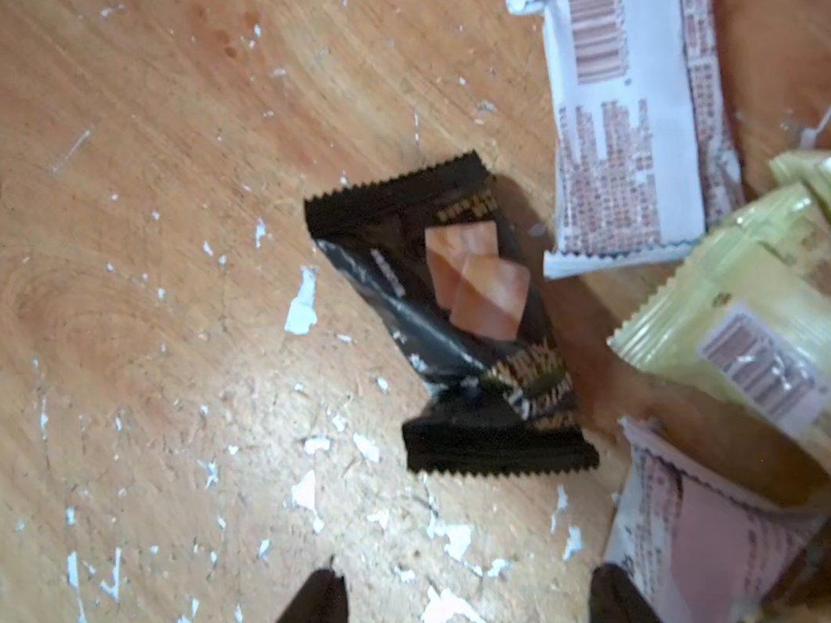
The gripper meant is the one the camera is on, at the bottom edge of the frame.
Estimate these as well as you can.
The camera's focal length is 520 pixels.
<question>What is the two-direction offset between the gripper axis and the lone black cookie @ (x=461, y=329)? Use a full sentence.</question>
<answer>It's 0.2 cm left and 3.0 cm up in the gripper's frame.</answer>
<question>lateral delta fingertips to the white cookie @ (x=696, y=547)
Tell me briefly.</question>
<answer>Roughly 5.0 cm right for the white cookie @ (x=696, y=547).</answer>
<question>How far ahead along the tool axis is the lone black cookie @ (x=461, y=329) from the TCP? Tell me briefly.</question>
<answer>Close to 4.0 cm.</answer>
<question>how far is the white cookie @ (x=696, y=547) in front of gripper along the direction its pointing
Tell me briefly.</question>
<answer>About 1.8 cm, forward only.</answer>
